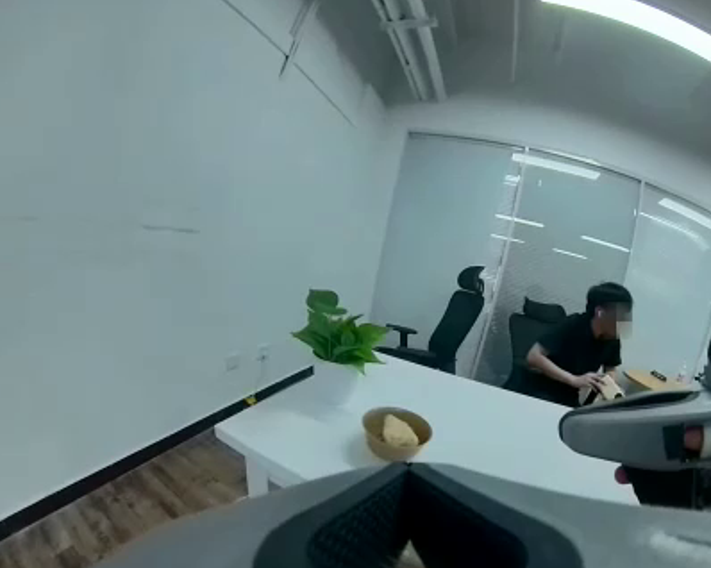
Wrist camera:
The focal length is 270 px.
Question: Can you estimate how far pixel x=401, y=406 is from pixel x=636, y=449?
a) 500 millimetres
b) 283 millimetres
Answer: a

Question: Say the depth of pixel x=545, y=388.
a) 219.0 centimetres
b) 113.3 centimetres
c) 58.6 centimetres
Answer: b

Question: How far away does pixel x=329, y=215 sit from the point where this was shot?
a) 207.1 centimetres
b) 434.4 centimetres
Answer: a

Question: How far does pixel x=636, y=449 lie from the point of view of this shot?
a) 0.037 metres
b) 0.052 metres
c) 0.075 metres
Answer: c

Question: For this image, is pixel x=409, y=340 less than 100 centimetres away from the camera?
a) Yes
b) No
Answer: b

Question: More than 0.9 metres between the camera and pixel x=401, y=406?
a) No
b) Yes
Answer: a

